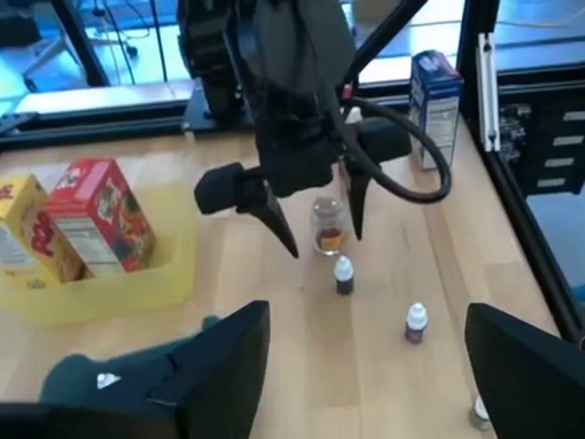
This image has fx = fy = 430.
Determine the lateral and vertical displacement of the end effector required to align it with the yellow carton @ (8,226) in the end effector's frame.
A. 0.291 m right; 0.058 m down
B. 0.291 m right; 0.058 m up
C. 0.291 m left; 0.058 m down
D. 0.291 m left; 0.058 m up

C. 0.291 m left; 0.058 m down

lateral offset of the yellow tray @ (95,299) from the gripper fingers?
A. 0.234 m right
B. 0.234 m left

B. 0.234 m left

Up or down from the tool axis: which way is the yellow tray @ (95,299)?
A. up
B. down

B. down

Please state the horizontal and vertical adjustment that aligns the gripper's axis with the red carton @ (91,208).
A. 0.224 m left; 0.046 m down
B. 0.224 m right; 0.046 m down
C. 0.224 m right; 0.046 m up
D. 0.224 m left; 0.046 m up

A. 0.224 m left; 0.046 m down

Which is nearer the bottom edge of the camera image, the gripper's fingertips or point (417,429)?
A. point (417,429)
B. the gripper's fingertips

A. point (417,429)

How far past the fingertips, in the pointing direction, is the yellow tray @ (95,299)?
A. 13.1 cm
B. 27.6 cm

B. 27.6 cm

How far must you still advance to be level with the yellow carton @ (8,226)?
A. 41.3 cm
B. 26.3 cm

B. 26.3 cm

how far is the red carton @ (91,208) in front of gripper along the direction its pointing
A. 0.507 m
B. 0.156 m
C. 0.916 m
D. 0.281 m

D. 0.281 m

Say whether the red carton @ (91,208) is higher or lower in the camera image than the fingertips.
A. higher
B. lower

A. higher

